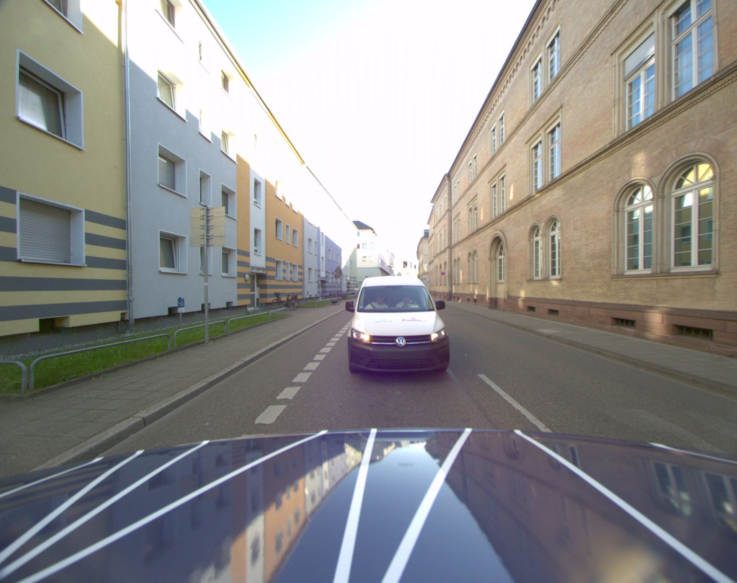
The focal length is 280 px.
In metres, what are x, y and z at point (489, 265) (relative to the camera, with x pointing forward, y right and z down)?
(19.15, 8.37, -1.80)

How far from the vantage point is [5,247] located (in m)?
5.40

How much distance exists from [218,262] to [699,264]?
50.4ft

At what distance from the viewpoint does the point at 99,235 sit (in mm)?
7233

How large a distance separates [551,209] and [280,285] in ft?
52.4

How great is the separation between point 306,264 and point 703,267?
2298 cm

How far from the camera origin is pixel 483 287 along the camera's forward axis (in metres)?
20.7

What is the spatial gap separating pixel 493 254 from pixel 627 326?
1125 centimetres

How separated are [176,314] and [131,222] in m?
3.31

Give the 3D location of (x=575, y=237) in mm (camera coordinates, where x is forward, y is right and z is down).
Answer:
(10320, 7773, -2023)

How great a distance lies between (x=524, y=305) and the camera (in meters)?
14.3

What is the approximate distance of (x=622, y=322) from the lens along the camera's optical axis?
8165 millimetres

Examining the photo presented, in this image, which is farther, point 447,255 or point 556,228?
point 447,255

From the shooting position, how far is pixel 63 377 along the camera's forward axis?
4617mm

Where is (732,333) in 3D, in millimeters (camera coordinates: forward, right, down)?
(5524, 7375, 842)

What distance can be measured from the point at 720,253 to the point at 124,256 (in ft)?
46.9

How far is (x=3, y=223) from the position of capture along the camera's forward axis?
5368 millimetres

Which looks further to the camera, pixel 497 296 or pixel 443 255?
pixel 443 255

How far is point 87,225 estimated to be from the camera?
6.91 m

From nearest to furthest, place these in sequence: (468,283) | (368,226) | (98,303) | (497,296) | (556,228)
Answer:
(98,303), (556,228), (497,296), (468,283), (368,226)

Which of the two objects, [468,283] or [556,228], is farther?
[468,283]

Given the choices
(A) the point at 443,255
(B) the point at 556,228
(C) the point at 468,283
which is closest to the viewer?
(B) the point at 556,228

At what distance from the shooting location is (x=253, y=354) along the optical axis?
6857mm
